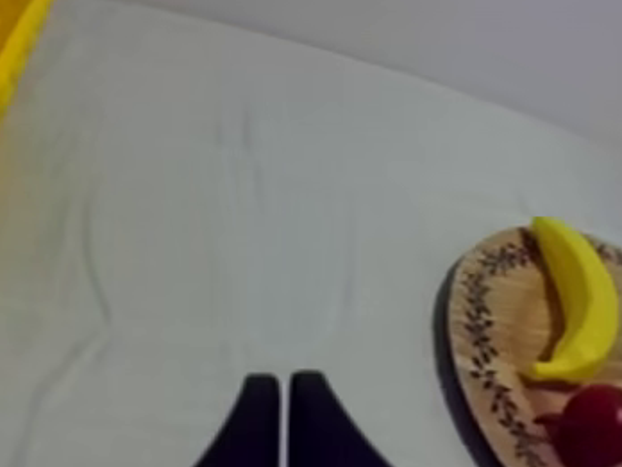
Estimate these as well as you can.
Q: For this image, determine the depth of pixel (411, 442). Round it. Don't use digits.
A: thirty-six centimetres
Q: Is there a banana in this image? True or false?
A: true
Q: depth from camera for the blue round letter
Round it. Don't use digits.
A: blue round letter not visible
